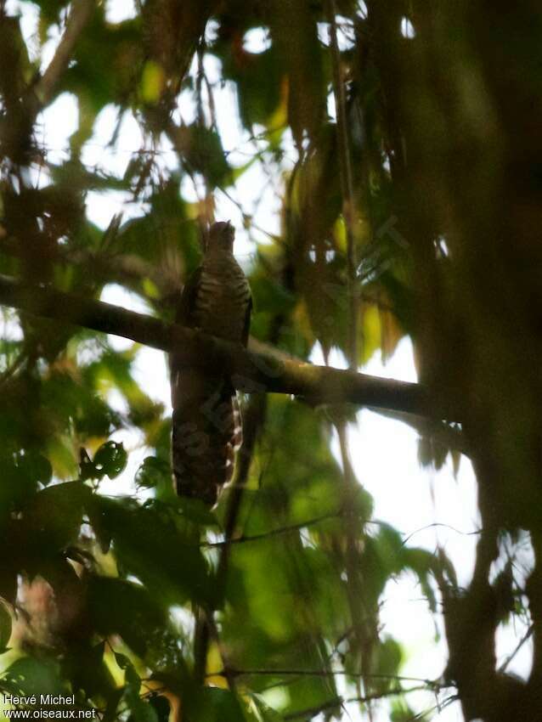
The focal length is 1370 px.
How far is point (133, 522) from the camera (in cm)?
72.8
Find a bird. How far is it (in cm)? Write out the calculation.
Position in the image: (203, 386)
Opposite edges: (200, 499), (221, 223)
Span in pixels = √((221 − 200)² + (499 − 223)²) = 277 px
True span ≈ 30.0 cm
Depth = focal length × true span / span in pixels = 1370 × 30.0 / 277 = 148.4 cm
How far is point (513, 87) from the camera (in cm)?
66.1
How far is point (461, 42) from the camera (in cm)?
66.6
